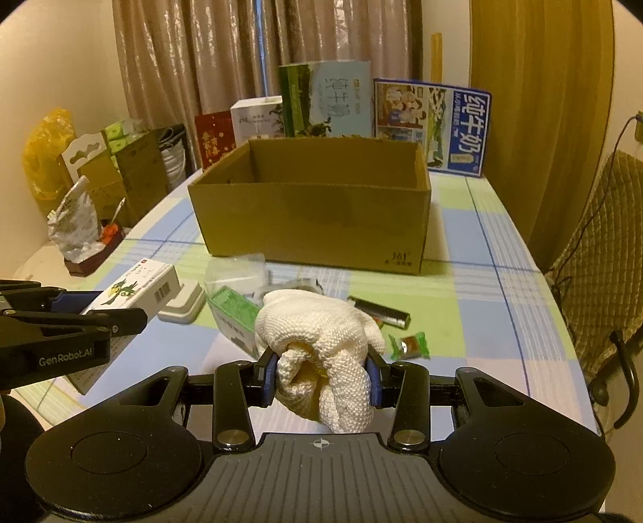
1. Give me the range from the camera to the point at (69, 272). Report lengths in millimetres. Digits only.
929
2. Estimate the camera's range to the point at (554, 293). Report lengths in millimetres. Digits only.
675
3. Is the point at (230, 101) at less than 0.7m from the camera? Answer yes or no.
no
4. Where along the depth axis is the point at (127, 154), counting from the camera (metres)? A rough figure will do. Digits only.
1.05
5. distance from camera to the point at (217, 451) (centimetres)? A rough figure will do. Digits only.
5
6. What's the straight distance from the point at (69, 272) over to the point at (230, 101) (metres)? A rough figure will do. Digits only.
1.26
